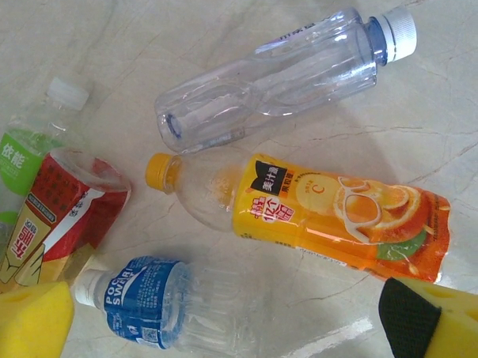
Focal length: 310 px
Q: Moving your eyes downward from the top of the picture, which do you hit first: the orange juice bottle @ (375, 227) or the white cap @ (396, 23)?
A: The white cap.
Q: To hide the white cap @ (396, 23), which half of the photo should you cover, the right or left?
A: Right.
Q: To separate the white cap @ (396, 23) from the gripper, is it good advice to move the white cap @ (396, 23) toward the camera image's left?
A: No.
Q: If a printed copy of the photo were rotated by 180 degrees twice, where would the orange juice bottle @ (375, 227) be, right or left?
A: Right.
